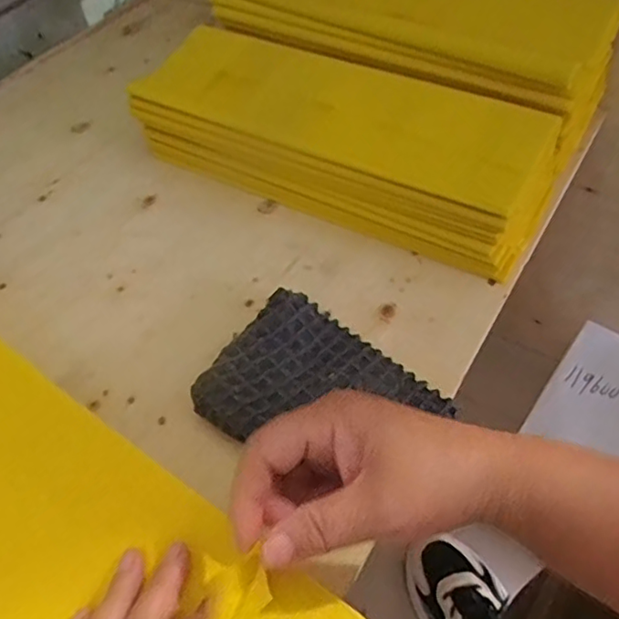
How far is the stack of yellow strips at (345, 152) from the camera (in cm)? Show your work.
Edge pixels: (135, 80), (544, 216)
Actual span ≈ 38.5 cm
Span in pixels = √((544 - 135)² + (216 - 80)²) = 431 px
Focal length ≈ 600 px
Depth = focal length · actual span / span in pixels = 600 · 38.5 / 431 = 53.6 cm
